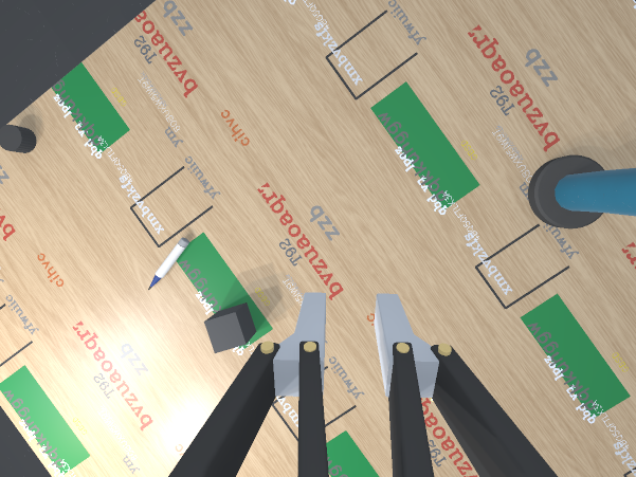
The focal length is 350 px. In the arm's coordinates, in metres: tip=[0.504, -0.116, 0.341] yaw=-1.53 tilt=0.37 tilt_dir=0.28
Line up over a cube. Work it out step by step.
Cube: pixel (230, 328)
Spot straight below the gripper: (358, 240)
Gap right in the picture ≈ -0.158 m
Gap up in the picture ≈ -0.113 m
Picture right, in the arm's axes = (cos(yaw), sin(yaw)) = (cos(-1.53), sin(-1.53)) = (0.041, -0.999)
Picture up, in the arm's axes = (-sin(yaw), cos(yaw)) = (0.999, 0.041)
Move = gap right · picture right + gap up · picture up = -0.158 · (0.041, -0.999) + (-0.113) · (0.999, 0.041) = (-0.119, 0.153) m
Target = tip + move = (0.504, -0.116) + (-0.119, 0.153) = (0.385, 0.037) m
Distance to move = √((-0.119)² + 0.153²) = 0.194 m
Lined up already (within 0.02 m)? 0.194 ≥ 0.02, so no
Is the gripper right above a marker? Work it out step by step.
Marker: pixel (169, 260)
Spot straight below the gripper: (358, 240)
Gap right in the picture ≈ -0.254 m
Gap up in the picture ≈ -0.036 m
Picture right, in the arm's axes = (cos(yaw), sin(yaw)) = (cos(-1.53), sin(-1.53)) = (0.041, -0.999)
Picture up, in the arm's axes = (-sin(yaw), cos(yaw)) = (0.999, 0.041)
Move = gap right · picture right + gap up · picture up = -0.254 · (0.041, -0.999) + (-0.036) · (0.999, 0.041) = (-0.046, 0.252) m
Target = tip + move = (0.504, -0.116) + (-0.046, 0.252) = (0.458, 0.136) m
Distance to move = √((-0.046)² + 0.252²) = 0.256 m
Lined up (within 0.02 m)? 0.256 ≥ 0.02, so no
